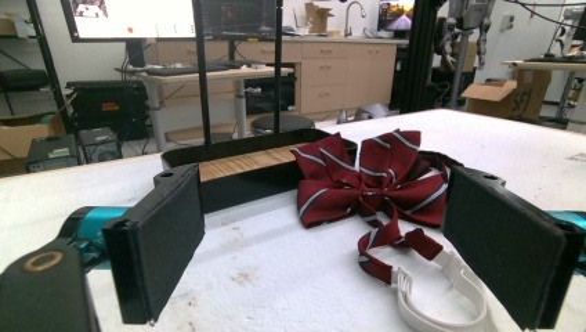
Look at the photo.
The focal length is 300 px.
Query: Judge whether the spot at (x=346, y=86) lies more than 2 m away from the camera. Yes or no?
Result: yes
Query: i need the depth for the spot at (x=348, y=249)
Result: about 0.21 m
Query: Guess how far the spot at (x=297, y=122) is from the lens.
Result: about 1.47 m
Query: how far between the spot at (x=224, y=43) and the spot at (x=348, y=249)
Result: about 2.42 m
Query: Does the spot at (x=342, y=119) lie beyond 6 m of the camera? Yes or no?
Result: no
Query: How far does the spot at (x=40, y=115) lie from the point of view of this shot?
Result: about 2.06 m
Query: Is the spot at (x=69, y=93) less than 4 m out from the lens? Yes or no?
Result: yes
